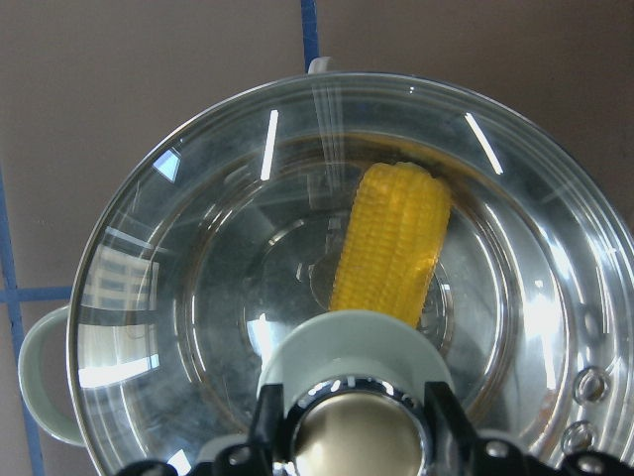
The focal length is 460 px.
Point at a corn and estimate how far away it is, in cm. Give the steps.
Location: (394, 235)
Opposite edges: (347, 230), (439, 254)
Span in the image = sqrt((439 - 347)^2 + (254 - 230)^2) = 95 px
Actual span: about 4.9 cm
Distance = focal length * actual span / span in the image = 460 * 4.9 / 95 = 23.7 cm
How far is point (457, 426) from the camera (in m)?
0.12
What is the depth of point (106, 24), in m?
0.32
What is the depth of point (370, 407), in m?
0.13
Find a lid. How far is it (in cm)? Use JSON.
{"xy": [212, 253], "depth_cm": 26.0}
